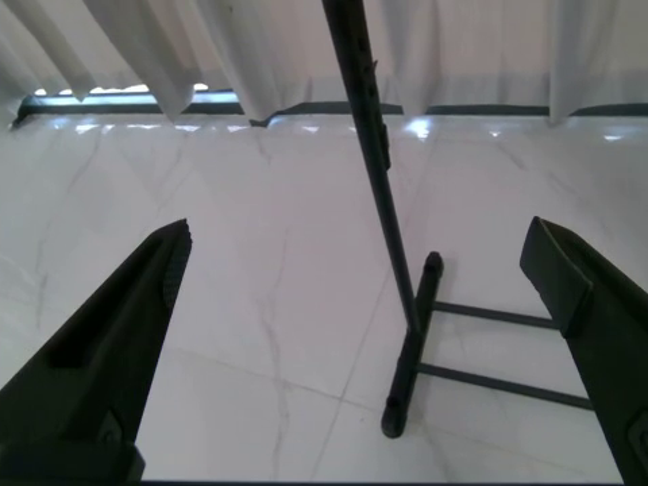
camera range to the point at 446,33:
1.18 m
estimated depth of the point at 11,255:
1.45 m
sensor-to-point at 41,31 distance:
1.68 m
